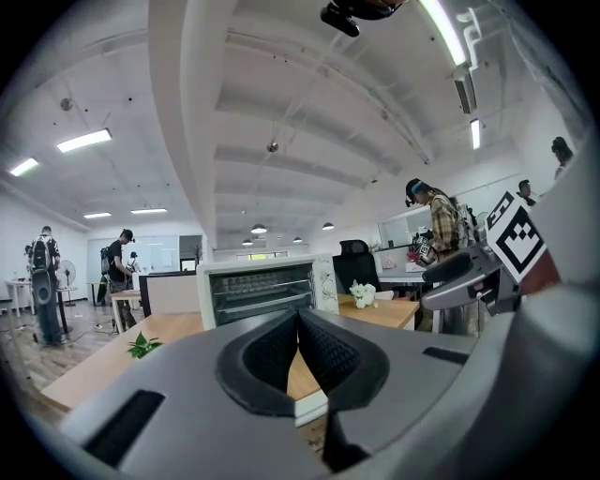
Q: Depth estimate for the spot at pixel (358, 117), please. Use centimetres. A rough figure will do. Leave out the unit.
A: 209
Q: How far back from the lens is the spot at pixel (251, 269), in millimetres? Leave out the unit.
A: 367
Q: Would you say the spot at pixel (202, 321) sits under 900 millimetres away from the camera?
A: Yes
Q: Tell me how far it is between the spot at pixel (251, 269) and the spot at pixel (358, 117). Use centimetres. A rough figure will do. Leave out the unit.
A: 330
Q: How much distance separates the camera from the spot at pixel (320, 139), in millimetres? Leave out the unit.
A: 2751
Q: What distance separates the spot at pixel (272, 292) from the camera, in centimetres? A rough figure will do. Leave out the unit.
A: 41
